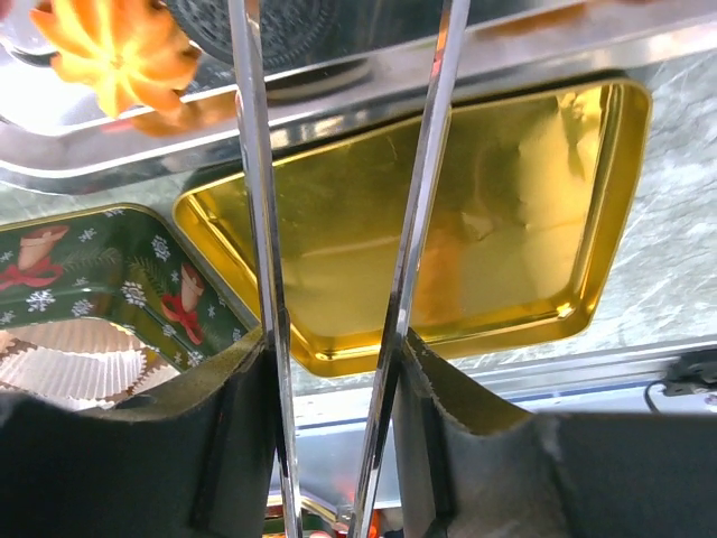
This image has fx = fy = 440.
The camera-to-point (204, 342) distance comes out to 21.1 centimetres.
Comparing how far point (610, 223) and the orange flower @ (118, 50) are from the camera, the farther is point (610, 223).
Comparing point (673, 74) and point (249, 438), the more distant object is point (673, 74).
